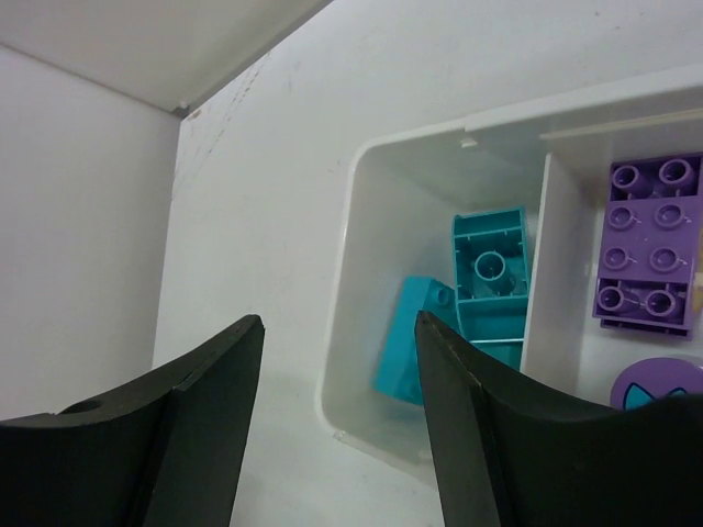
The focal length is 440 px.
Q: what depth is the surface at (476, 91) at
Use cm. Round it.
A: 28 centimeters
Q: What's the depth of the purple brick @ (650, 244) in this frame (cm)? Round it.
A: 16 centimeters
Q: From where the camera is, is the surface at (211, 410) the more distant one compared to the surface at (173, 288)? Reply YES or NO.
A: NO
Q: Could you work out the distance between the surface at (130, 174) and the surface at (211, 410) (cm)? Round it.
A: 68 centimeters
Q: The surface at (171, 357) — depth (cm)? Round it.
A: 56 centimeters
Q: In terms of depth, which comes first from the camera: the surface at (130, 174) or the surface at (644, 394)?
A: the surface at (644, 394)
